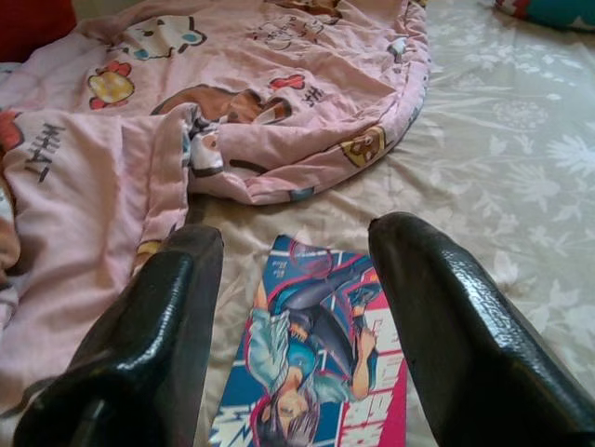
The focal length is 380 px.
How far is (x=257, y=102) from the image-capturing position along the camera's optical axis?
58.5 cm

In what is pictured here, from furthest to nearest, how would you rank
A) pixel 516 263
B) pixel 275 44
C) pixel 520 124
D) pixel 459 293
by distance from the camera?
pixel 275 44
pixel 520 124
pixel 516 263
pixel 459 293

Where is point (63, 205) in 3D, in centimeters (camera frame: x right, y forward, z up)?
(-24.5, 39.5, 1.5)

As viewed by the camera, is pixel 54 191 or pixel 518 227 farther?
pixel 518 227

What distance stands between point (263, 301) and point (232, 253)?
0.240 feet

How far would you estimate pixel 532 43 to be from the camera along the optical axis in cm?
80.5

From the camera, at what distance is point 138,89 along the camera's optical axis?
61.3 cm

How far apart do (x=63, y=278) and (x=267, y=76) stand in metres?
0.454

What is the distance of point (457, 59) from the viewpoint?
754 mm

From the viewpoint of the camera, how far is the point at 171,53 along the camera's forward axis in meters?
0.703

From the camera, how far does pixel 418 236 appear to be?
0.079 m

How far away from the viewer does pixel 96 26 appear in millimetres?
804

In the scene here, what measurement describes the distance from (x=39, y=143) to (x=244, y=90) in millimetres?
307

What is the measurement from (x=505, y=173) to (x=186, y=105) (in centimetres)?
44.3

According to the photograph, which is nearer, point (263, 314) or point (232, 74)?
point (263, 314)

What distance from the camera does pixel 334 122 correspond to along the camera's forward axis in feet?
1.809

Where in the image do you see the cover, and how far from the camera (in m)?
(320, 353), 0.337 m

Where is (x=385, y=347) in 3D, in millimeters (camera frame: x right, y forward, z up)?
(85, 343, -118)
